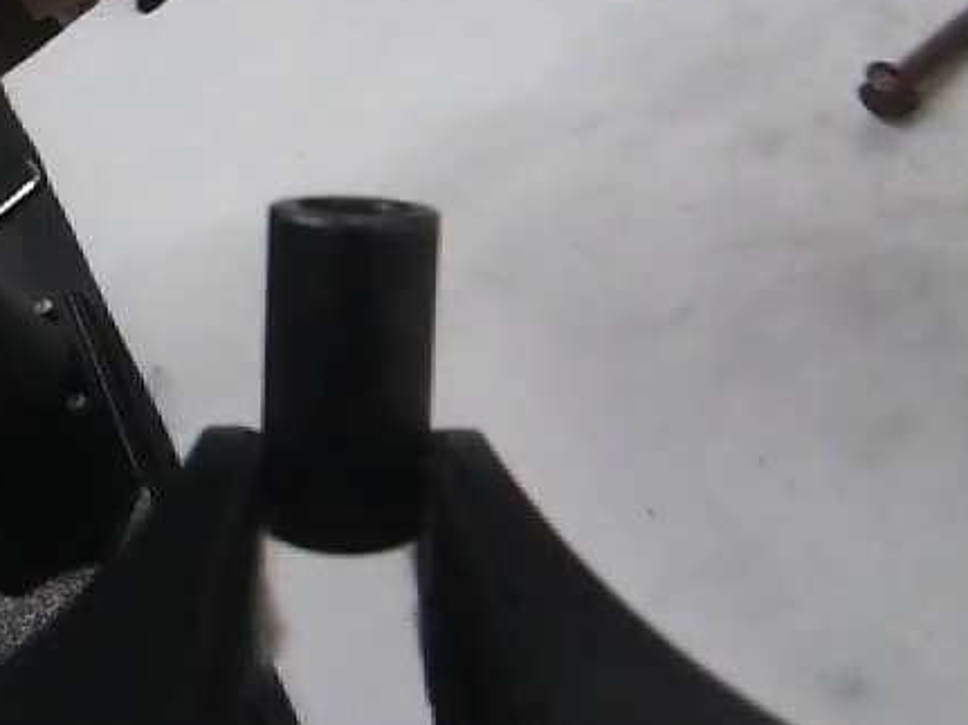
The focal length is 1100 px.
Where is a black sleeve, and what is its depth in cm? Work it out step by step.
Location: (353, 353)
Edges: (265, 373), (433, 379)
Span in pixels = √((433 − 265)² + (379 − 373)²) = 168 px
Real span ≈ 1.7 cm
Depth = focal length × real span / span in pixels = 1100 × 1.7 / 168 = 11.1 cm
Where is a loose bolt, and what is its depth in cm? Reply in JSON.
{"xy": [953, 39], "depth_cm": 36.2}
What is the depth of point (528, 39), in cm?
48.7
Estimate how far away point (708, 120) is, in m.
0.40
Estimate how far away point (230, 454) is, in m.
0.11
